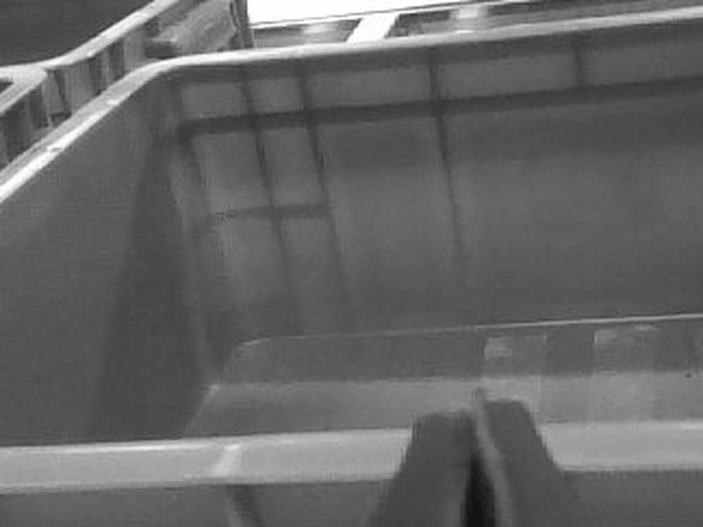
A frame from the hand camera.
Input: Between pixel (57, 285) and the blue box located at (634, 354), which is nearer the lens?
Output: pixel (57, 285)
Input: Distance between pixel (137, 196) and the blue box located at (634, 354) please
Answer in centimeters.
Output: approx. 24.7 centimetres
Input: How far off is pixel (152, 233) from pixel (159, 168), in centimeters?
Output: approx. 3.4 centimetres
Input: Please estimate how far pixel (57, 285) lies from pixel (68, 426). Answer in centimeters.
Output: approx. 5.4 centimetres
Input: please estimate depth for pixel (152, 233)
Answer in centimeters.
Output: approx. 50.8 centimetres
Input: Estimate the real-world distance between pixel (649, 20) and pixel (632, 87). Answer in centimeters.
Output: approx. 3.2 centimetres
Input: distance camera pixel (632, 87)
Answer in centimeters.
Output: approx. 48.2 centimetres
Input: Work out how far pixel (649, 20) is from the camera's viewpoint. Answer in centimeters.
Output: approx. 46.8 centimetres
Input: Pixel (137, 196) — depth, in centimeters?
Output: approx. 49.7 centimetres
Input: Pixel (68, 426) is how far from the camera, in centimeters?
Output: approx. 42.9 centimetres
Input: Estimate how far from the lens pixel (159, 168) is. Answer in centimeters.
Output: approx. 52.0 centimetres
